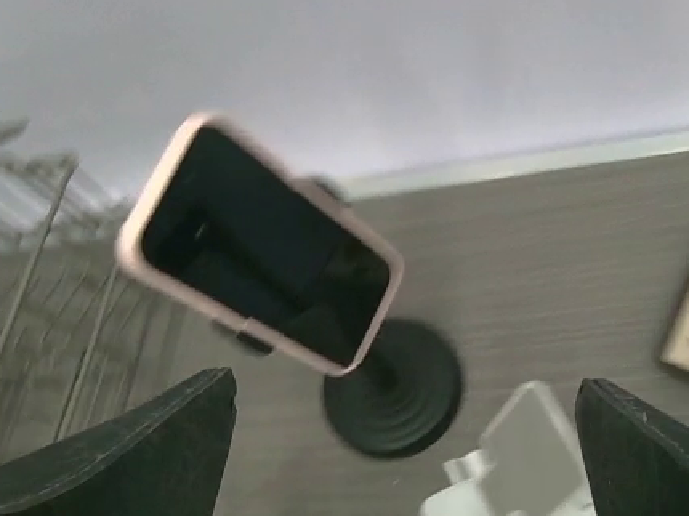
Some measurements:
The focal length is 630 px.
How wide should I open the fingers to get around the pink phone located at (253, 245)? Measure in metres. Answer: 0.076 m
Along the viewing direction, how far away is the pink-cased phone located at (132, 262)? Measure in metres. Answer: 0.244 m
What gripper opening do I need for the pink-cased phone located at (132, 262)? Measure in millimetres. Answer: 77 mm
